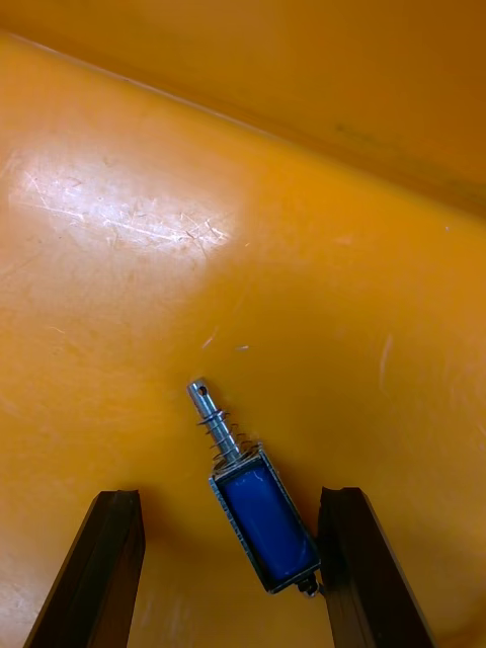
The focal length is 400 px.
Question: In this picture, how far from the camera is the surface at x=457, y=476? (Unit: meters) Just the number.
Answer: 0.108

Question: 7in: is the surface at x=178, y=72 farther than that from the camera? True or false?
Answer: false

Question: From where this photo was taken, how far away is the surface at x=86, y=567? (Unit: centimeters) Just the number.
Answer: 7.8

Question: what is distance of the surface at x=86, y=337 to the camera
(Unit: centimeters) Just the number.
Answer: 10.7

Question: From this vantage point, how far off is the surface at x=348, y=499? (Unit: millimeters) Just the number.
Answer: 93

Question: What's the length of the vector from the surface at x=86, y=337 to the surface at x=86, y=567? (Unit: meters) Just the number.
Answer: 0.054

